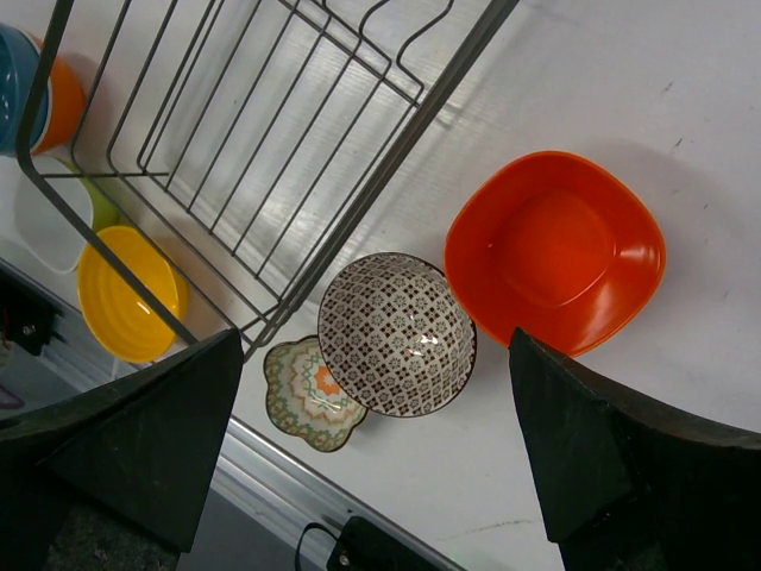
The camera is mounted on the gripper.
### Could you tell me whether the glossy orange round bowl at (555, 252) would fit into a gap 30 centimetres wide? (yes/no)
yes

### Who's farther from the camera here, the patterned bowl at (397, 336) or the yellow bowl at (123, 321)?
yellow bowl

### the depth at the glossy orange round bowl at (555, 252) in cm? Leave out the unit.
32.9

